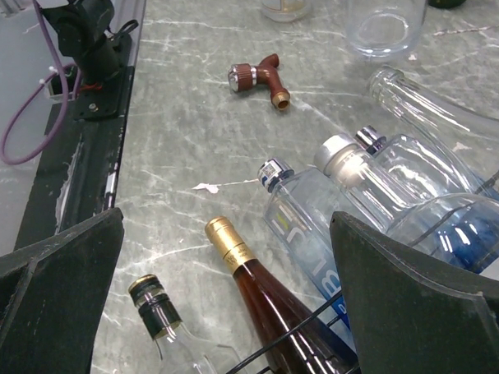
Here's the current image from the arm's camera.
side offset from the gripper to the gold cap near (223, 236) ... 10 millimetres to the left
the amber bottle near (312, 353) left or right of hand ... Right
TCP advance needed to reach the brown tap ... 355 millimetres
